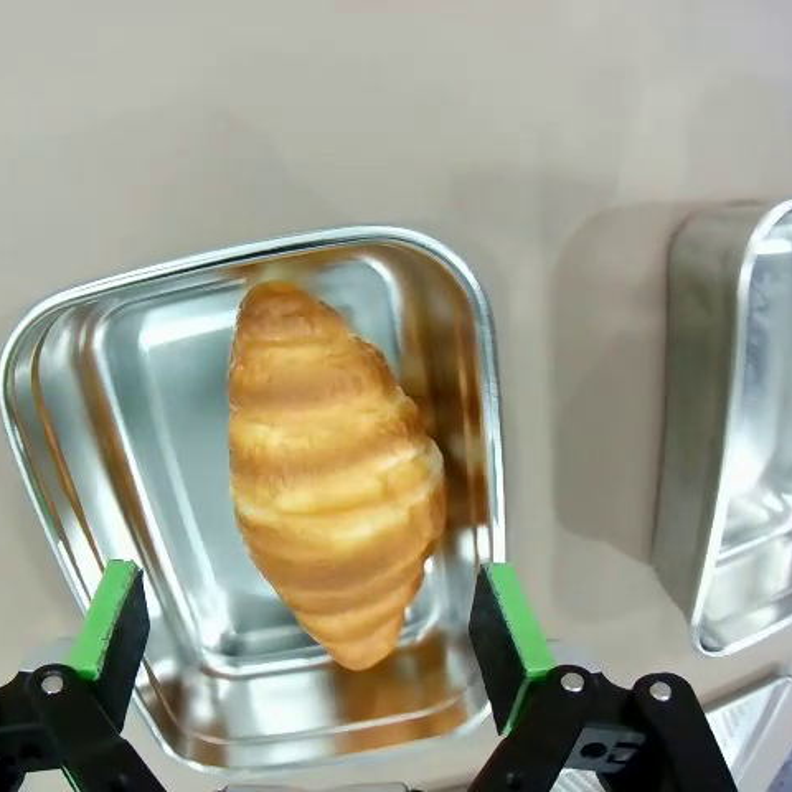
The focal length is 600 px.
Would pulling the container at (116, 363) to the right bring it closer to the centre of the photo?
Yes.
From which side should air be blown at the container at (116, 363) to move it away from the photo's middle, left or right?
Right.
